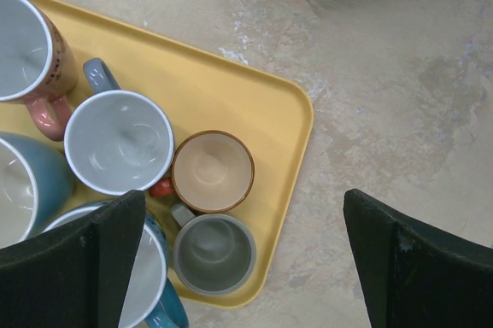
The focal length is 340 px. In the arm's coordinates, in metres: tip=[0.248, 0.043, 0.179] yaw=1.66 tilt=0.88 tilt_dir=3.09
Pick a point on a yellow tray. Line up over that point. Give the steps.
Yellow tray: pixel (205, 91)
Going straight down, the gripper lands at: (218, 172)
Gap right in the picture ~ -0.010 m
Gap up in the picture ~ 0.074 m
Picture right, in the arm's axes = (cos(yaw), sin(yaw)) = (cos(1.66), sin(1.66)) = (-0.089, 0.996)
Picture up, in the arm's axes = (-sin(yaw), cos(yaw)) = (-0.996, -0.089)
Move = gap right * picture right + gap up * picture up = -0.010 * (-0.089, 0.996) + 0.074 * (-0.996, -0.089) = (-0.073, -0.017) m
New position = tip + move = (0.248, 0.043) + (-0.073, -0.017) = (0.175, 0.026) m
Distance to move = sqrt((-0.073)**2 + (-0.017)**2) = 0.075 m
Lined up to begin with (within 0.02 m)? 0.075 >= 0.02, so no
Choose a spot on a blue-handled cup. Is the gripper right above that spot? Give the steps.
Blue-handled cup: pixel (152, 301)
Going straight down, the gripper lands at: (218, 172)
Gap right in the picture ~ -0.049 m
Gap up in the picture ~ -0.075 m
Picture right, in the arm's axes = (cos(yaw), sin(yaw)) = (cos(1.66), sin(1.66)) = (-0.089, 0.996)
Picture up, in the arm's axes = (-sin(yaw), cos(yaw)) = (-0.996, -0.089)
Move = gap right * picture right + gap up * picture up = -0.049 * (-0.089, 0.996) + (-0.075) * (-0.996, -0.089) = (0.079, -0.042) m
New position = tip + move = (0.248, 0.043) + (0.079, -0.042) = (0.327, 0.001) m
Distance to move = sqrt(0.079**2 + (-0.042)**2) = 0.089 m
Lined up (within 0.02 m)? 0.089 >= 0.02, so no
